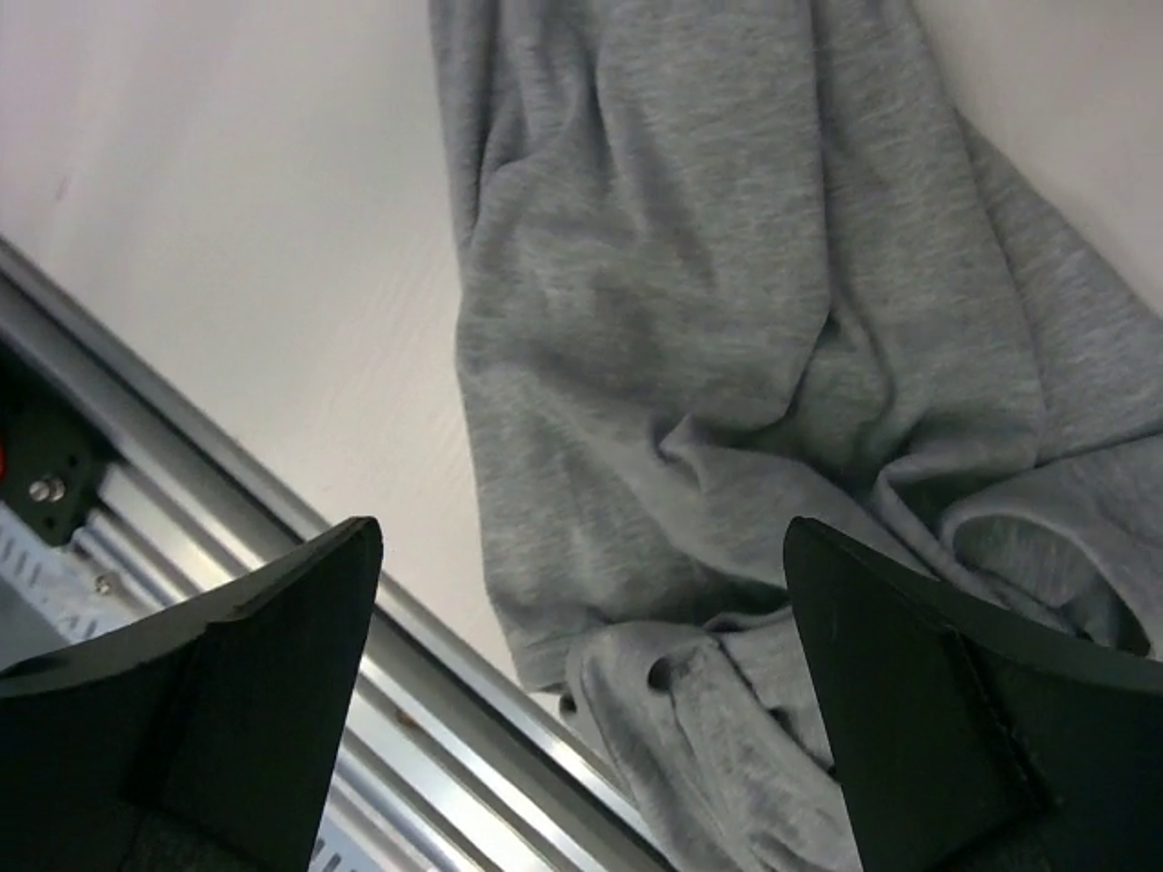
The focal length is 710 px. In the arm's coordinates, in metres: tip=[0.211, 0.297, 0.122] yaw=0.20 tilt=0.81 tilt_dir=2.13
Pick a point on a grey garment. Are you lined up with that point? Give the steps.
Grey garment: pixel (769, 295)
Going straight down, the gripper lands at: (662, 482)
Offset right in the picture: about 0.027 m
Offset up in the picture: about 0.055 m
Picture right, in the arm's axes = (cos(yaw), sin(yaw)) = (cos(0.20), sin(0.20)) = (0.980, 0.199)
Picture up, in the arm's axes = (-sin(yaw), cos(yaw)) = (-0.199, 0.980)
Move = offset right * picture right + offset up * picture up = 0.027 * (0.980, 0.199) + 0.055 * (-0.199, 0.980) = (0.016, 0.059) m
Target = tip + move = (0.211, 0.297) + (0.016, 0.059) = (0.227, 0.356) m
Distance to move = sqrt(0.016^2 + 0.059^2) = 0.061 m
Lined up (within 0.02 m)? 0.061 >= 0.02, so no
